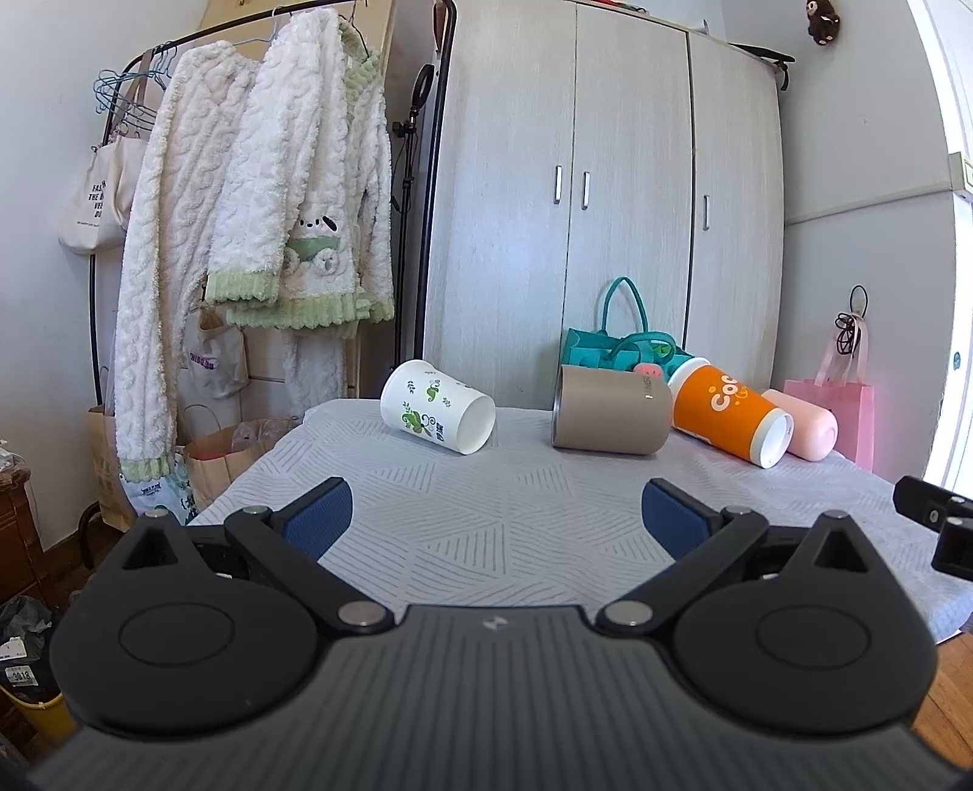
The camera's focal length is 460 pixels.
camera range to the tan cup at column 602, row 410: 38 cm
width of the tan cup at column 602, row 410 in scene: 7 cm
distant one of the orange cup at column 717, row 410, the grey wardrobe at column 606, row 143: The grey wardrobe
